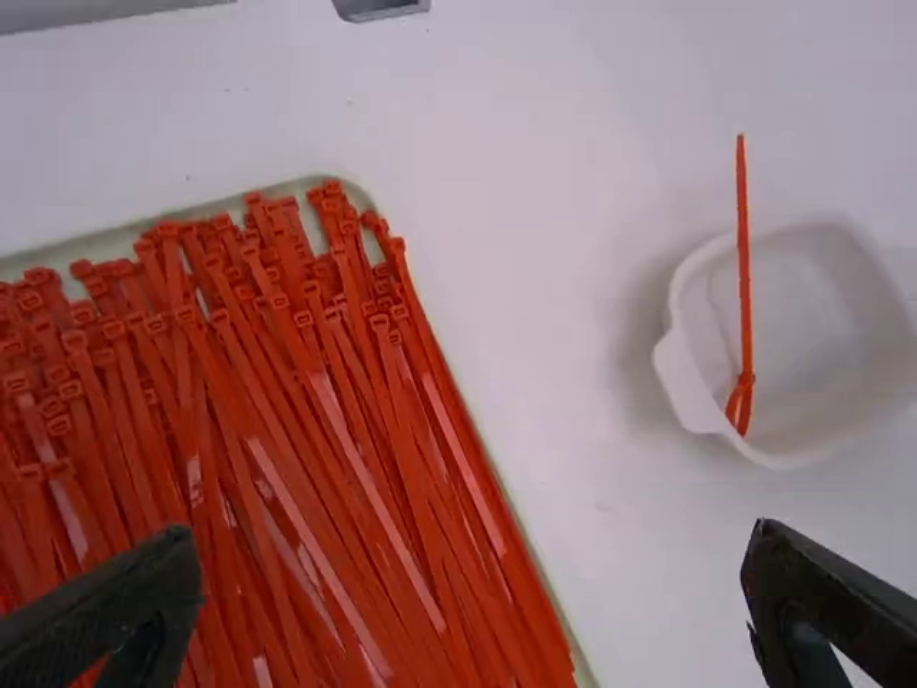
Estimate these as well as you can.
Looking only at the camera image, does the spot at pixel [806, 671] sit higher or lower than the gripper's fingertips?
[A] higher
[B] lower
[B]
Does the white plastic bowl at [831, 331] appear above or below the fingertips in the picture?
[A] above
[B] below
[A]
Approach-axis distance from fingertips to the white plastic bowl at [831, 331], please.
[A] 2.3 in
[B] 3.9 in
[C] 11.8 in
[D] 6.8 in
[C]
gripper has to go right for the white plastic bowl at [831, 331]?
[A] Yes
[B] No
[A]
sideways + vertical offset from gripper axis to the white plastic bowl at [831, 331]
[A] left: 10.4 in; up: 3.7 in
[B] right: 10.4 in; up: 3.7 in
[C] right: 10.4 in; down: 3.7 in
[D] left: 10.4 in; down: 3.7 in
[C]
